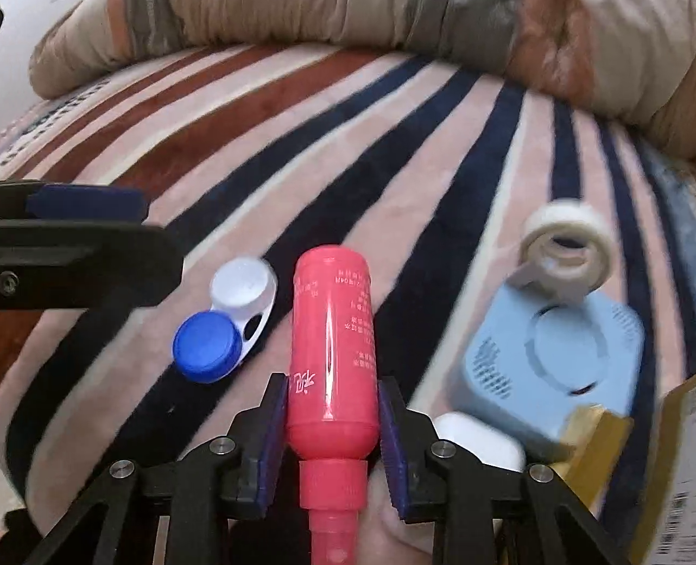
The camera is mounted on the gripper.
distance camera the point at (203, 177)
21.4 centimeters
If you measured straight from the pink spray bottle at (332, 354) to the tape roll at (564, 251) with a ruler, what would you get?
9.7 centimeters
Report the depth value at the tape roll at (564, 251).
11.0 centimeters
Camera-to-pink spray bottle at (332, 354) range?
10.8 centimeters
